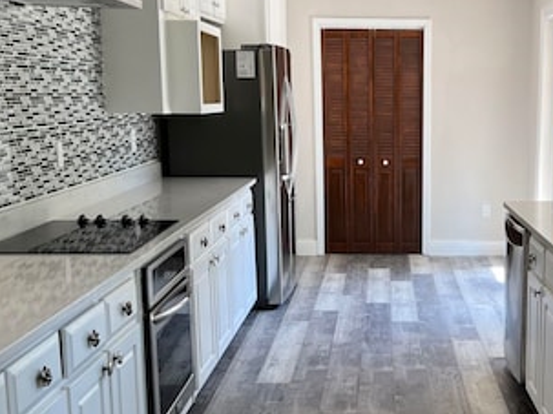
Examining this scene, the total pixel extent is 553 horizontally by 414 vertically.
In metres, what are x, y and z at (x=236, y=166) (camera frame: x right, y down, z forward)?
(-0.25, -0.26, 5.41)

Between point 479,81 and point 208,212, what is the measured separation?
12.1 ft

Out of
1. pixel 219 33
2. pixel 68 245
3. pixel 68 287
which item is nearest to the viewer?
pixel 68 287

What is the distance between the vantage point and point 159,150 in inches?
214

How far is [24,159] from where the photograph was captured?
11.4 feet

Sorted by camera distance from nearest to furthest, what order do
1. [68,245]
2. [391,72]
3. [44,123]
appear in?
[68,245]
[44,123]
[391,72]

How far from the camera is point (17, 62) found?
344 centimetres

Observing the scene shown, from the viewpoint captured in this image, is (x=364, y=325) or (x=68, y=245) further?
(x=364, y=325)

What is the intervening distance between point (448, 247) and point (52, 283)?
16.9 ft

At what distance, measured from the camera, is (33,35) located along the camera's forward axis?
3.60 meters

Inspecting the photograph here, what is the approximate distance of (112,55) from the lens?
441 cm

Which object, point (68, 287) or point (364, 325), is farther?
point (364, 325)

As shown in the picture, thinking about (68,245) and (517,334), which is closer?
(68,245)

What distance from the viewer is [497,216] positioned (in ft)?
23.0

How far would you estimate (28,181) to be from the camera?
3.51 meters

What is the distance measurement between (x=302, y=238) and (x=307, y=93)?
4.17 ft

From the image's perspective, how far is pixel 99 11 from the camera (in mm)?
4379

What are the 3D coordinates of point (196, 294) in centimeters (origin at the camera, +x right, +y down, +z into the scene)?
(-36, 41, 379)

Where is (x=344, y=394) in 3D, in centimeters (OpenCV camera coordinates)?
(33, 92, 391)

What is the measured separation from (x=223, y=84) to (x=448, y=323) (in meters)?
2.12

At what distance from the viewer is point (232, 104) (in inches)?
212

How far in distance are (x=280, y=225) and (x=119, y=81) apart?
5.63 feet

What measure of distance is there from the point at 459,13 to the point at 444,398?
404cm
